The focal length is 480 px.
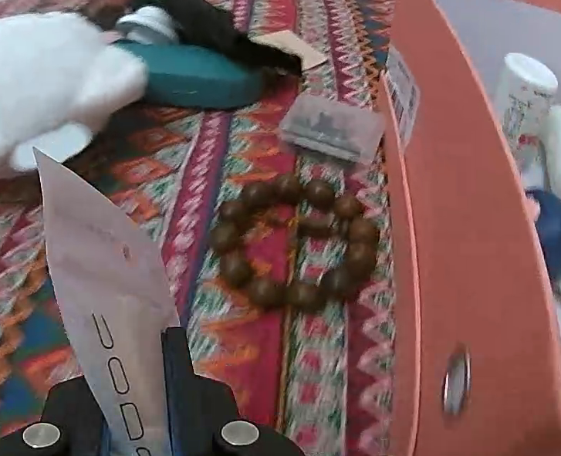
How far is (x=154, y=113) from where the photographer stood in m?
0.374

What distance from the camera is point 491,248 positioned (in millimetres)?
153

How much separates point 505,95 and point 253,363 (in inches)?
10.12

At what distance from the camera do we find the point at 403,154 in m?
0.294

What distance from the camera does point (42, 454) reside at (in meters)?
0.065

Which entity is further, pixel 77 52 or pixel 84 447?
pixel 77 52

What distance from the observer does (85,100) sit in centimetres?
28.5

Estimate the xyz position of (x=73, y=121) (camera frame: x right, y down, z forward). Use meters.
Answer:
(-0.133, -0.071, 0.286)

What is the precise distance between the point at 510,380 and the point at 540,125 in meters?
0.246

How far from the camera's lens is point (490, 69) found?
1.177 ft

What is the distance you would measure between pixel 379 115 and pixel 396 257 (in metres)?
0.128

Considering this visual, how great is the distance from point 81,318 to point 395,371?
7.36 inches

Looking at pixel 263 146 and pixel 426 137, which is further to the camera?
pixel 263 146

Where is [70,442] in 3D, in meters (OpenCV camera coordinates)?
(-0.035, 0.039, 0.072)

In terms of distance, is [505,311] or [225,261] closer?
[505,311]

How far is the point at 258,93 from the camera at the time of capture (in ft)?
1.248

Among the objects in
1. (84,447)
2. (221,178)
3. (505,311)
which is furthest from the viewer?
(221,178)

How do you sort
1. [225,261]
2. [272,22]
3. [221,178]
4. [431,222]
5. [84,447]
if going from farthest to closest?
1. [272,22]
2. [221,178]
3. [225,261]
4. [431,222]
5. [84,447]

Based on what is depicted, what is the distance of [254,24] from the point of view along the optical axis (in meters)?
0.500

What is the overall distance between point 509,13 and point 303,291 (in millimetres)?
272

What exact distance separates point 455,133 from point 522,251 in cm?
8.7

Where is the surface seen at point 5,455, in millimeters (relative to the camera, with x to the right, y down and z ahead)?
(-43, 39, 62)

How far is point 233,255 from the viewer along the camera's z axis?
0.884 feet
